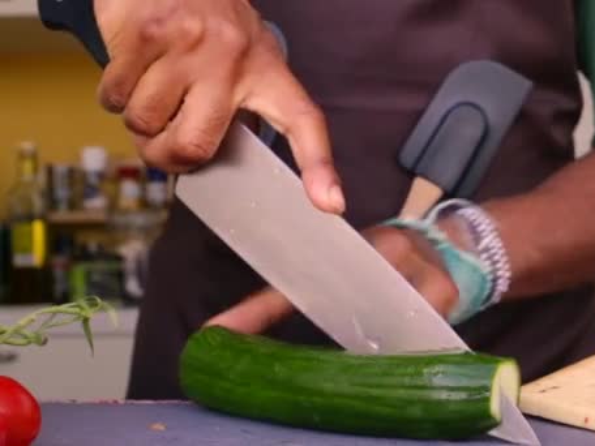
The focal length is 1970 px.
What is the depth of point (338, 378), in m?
1.09
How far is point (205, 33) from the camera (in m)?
1.12
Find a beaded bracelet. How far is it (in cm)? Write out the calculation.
Location: (480, 241)
Edges: (454, 198), (508, 288)
Size in the image = √((508 − 454)² + (288 − 198)²) = 105 px
Actual size ≈ 6.6 cm
Depth = focal length × actual size ÷ size in the image = 1970 × 6.6 ÷ 105 = 123.8 cm
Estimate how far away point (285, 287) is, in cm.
119.7
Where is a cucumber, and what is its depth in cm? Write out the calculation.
Location: (346, 386)
Edges: (179, 371), (516, 399)
Size in the image = √((516 − 179)² + (399 − 371)²) = 338 px
Actual size ≈ 18.7 cm
Depth = focal length × actual size ÷ size in the image = 1970 × 18.7 ÷ 338 = 109.0 cm
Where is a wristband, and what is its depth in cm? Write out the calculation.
Location: (467, 265)
Edges: (440, 204), (492, 304)
Size in the image = √((492 − 440)² + (304 − 204)²) = 113 px
Actual size ≈ 7.1 cm
Depth = focal length × actual size ÷ size in the image = 1970 × 7.1 ÷ 113 = 123.8 cm
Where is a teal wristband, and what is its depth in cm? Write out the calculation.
Location: (458, 270)
Edges: (418, 221), (484, 307)
Size in the image = √((484 − 418)² + (307 − 221)²) = 108 px
Actual size ≈ 6.7 cm
Depth = focal length × actual size ÷ size in the image = 1970 × 6.7 ÷ 108 = 122.2 cm
